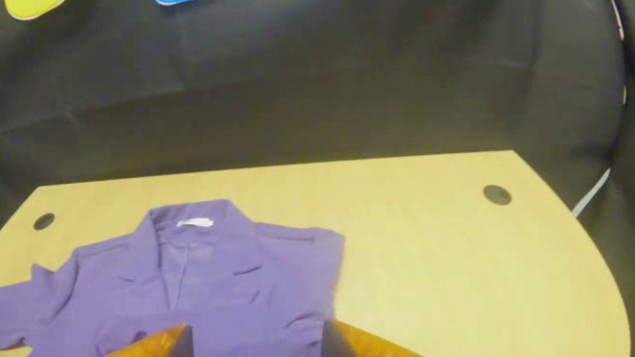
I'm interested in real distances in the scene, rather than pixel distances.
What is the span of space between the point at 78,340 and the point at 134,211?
29.1cm

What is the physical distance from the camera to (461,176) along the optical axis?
53.3 cm

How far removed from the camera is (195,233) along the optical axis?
0.41 metres

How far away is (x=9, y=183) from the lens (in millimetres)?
512

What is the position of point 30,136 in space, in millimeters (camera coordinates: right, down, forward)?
(-652, -126, 474)

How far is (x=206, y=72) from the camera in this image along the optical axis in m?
0.45

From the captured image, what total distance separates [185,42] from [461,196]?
0.54m

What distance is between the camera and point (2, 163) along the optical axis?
0.48 m

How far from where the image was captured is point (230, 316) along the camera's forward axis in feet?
0.97

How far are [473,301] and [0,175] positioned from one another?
3.478ft

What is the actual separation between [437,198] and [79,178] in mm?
753

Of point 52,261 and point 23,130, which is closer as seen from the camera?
point 52,261

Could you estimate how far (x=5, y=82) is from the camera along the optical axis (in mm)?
386

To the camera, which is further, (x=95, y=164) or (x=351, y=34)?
(x=95, y=164)

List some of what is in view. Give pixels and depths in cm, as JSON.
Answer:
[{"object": "creased black cloth wall", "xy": [228, 78], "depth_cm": 46.4}, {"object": "pale wooden table", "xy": [478, 269], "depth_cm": 35.1}]

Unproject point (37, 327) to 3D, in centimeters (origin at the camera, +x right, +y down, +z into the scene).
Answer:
(-35.7, 23.1, 23.2)

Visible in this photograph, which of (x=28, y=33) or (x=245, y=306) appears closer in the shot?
(x=245, y=306)

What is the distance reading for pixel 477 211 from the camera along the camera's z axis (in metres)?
0.45
